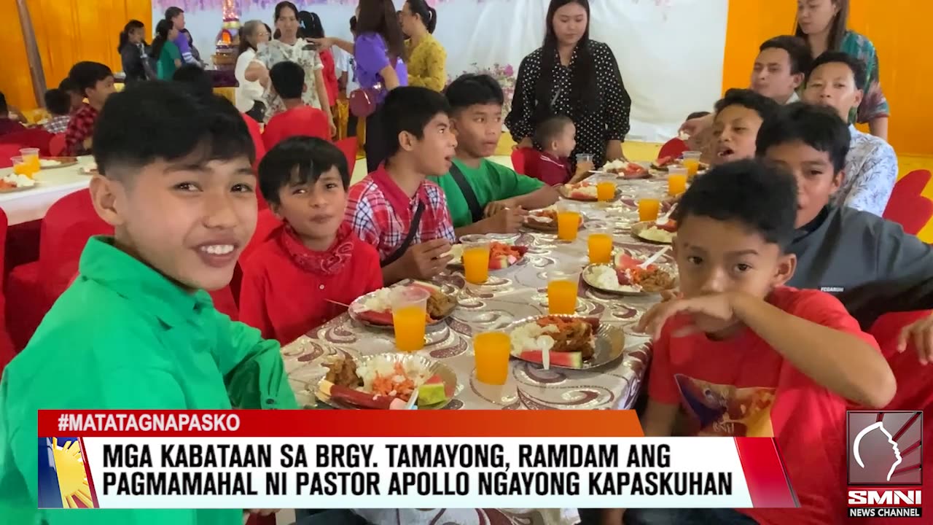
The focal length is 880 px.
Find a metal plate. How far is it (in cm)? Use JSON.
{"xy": [402, 358], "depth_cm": 157.0}
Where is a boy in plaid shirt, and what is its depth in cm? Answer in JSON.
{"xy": [408, 189], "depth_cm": 247.7}
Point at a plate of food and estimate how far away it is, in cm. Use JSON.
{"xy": [385, 382], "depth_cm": 147.9}
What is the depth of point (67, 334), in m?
1.107
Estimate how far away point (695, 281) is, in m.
1.554
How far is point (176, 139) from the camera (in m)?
1.230
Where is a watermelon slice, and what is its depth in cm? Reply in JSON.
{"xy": [555, 358], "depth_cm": 158.0}
